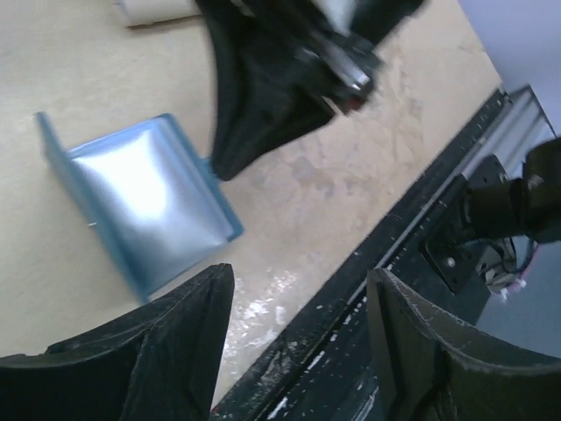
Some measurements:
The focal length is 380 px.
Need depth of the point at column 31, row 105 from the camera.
24.8 cm.
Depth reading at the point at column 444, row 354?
6.3 cm.
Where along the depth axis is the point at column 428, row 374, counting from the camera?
6.8 cm.
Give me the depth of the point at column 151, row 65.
29.0 cm.
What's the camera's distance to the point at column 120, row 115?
27.2 cm.
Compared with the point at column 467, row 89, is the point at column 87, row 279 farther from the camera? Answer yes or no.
No.
